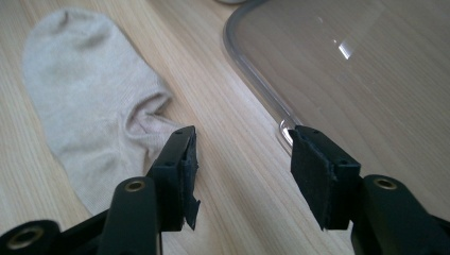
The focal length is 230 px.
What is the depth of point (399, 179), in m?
0.149
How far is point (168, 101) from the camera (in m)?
0.170
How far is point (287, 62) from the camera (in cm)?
17.7
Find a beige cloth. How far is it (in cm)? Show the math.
Position in the image: (99, 92)
Opposite edges: (44, 131), (150, 68)
Size in pixels = sqrt((150 - 44)**2 + (131 - 68)**2) = 123 px
Real size ~ 8.8 cm
Distance from the camera = focal length * real size / size in pixels = 230 * 8.8 / 123 = 16.5 cm
